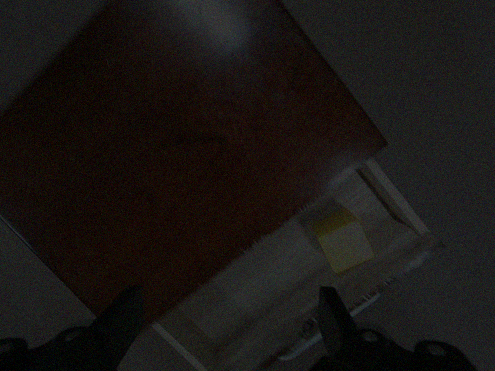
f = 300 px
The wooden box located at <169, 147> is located 17cm from the end effector's fingertips.
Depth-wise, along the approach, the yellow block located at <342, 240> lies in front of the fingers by 17cm.
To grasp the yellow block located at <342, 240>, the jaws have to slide right.
